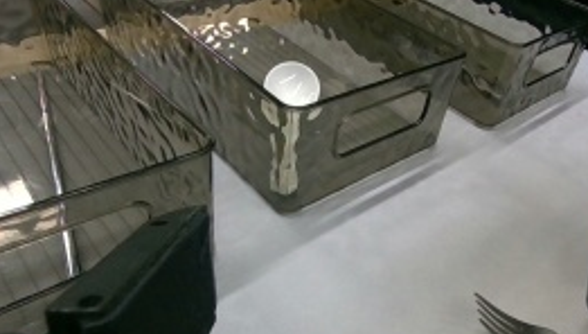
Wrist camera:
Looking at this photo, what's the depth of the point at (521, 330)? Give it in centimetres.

24.0

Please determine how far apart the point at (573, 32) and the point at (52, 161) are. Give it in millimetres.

412

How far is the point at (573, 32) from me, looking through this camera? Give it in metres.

0.401

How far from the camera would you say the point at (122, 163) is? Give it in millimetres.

328

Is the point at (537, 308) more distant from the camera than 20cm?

Yes

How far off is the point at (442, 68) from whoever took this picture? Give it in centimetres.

31.2

